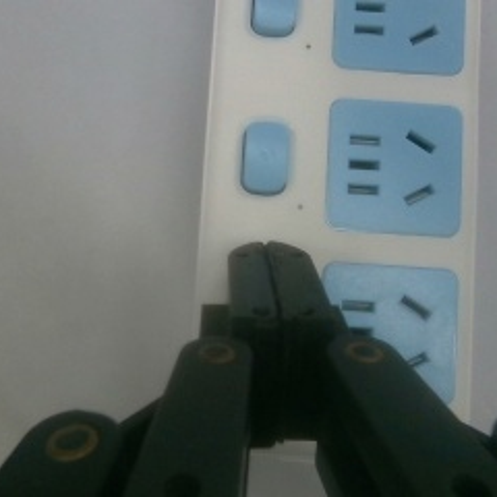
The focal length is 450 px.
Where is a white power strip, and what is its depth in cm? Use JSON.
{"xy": [342, 168], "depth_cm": 11.6}
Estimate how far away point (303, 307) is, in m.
0.08
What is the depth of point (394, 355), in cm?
7.1
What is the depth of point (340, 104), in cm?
11.7
